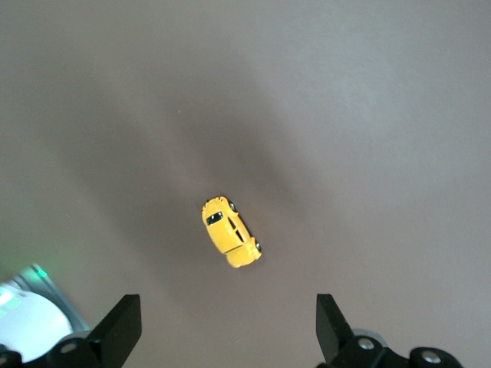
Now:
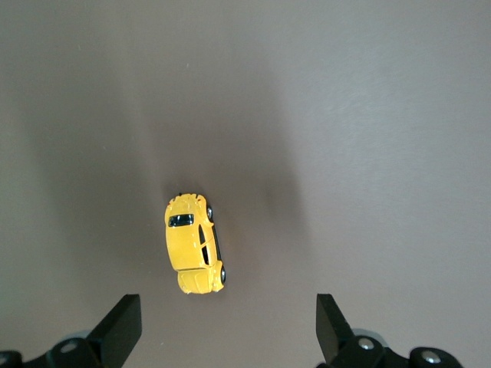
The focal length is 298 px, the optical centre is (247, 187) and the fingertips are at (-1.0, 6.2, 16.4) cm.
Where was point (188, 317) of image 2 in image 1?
[245, 284]
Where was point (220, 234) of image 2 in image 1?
[245, 218]
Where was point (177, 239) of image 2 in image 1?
[217, 232]
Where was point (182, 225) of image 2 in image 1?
[216, 221]
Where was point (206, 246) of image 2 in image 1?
[238, 229]
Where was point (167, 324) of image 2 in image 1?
[233, 294]
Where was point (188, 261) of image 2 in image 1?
[229, 244]
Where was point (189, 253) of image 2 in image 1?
[228, 239]
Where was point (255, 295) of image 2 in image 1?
[286, 252]
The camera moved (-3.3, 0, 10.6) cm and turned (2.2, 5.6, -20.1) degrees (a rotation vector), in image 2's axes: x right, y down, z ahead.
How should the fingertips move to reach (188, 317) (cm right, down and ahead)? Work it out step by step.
Match in image 1: (245, 284)
Lens distortion: small
Corrected for the turn = (245, 284) rotated by (-2.2, -5.6, 20.1) degrees = (180, 286)
Parallax in y = 286 - 317 = -31 px
Pixels from centre = 286 - 187 = 99 px
Depth = (focal length × move down - pixels from centre × move ahead) / parallax = (298 × 0 - 99 × 10.6) / (-31) = (0 - 1049.4) / (-31) = -1049.4 / (-31) = 33.9 cm
Right of the camera = (x - centre x) × depth / focal length = (188 - 247) × 33.9 / 298 = -6.7 cm
Down from the camera = (y - centre y) × depth / focal length = (317 - 187) × 33.9 / 298 = 14.8 cm
From the fingertips = (right, down, depth) - fingertips = (-6.7, 14.8, 33.9) - (-1.0, 6.2, 16.4) = (-5.7, 8.6, 17.5) cm
Between the fingers? no
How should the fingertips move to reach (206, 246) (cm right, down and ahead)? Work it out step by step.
Match in image 1: (238, 229)
Lens distortion: small
Corrected for the turn = (238, 229) rotated by (-2.2, -5.6, 20.1) degrees = (193, 230)
Parallax in y = 230 - 246 = -16 px
Pixels from centre = 230 - 187 = 43 px
Depth = (focal length × move down - pixels from centre × move ahead) / parallax = (298 × 0 - 43 × 10.6) / (-16) = (0 - 455.8) / (-16) = -455.8 / (-16) = 28.5 cm
Right of the camera = (x - centre x) × depth / focal length = (206 - 247) × 28.5 / 298 = -3.9 cm
Down from the camera = (y - centre y) × depth / focal length = (246 - 187) × 28.5 / 298 = 5.6 cm
From the fingertips = (right, down, depth) - fingertips = (-3.9, 5.6, 28.5) - (-1.0, 6.2, 16.4) = (-2.9, -0.6, 12.1) cm
Between the fingers? no
